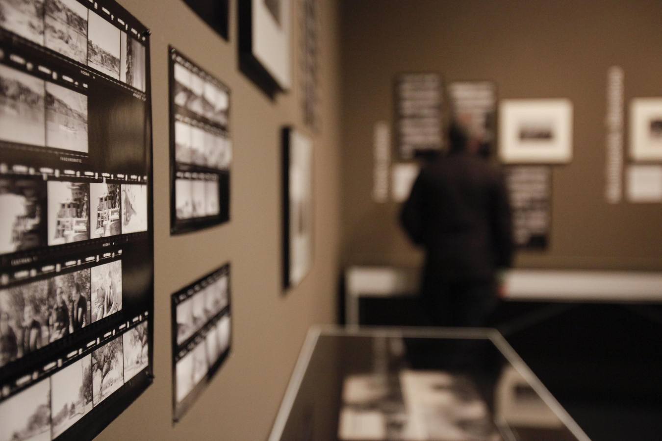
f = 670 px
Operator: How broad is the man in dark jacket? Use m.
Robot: 0.50
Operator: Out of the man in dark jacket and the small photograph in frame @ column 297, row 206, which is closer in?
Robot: small photograph in frame
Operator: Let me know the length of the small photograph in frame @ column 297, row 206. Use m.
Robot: 0.50
